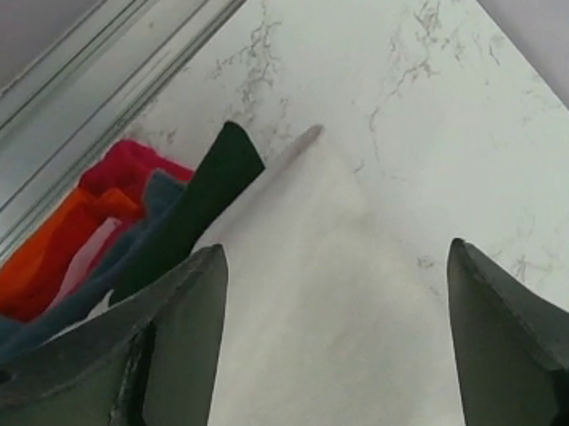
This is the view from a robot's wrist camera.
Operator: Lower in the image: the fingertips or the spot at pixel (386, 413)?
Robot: the spot at pixel (386, 413)
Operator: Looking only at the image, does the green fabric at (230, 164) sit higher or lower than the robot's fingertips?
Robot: higher
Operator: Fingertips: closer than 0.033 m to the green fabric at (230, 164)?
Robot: no
